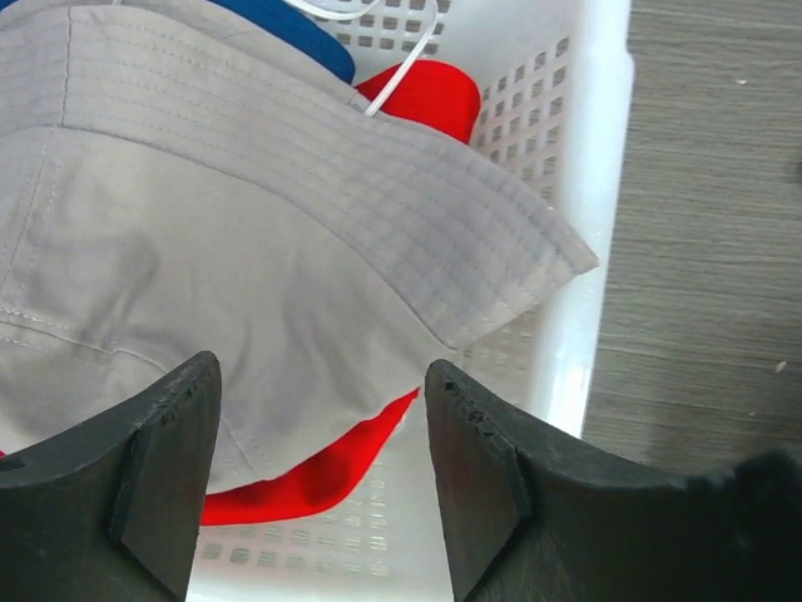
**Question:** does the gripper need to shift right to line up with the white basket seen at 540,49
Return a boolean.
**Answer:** true

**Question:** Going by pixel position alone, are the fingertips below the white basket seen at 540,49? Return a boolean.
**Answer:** True.

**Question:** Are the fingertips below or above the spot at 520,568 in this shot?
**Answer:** In the shot, the fingertips are above the spot at 520,568.

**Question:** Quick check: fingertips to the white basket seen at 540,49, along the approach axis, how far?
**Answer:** It's 0.112 m.

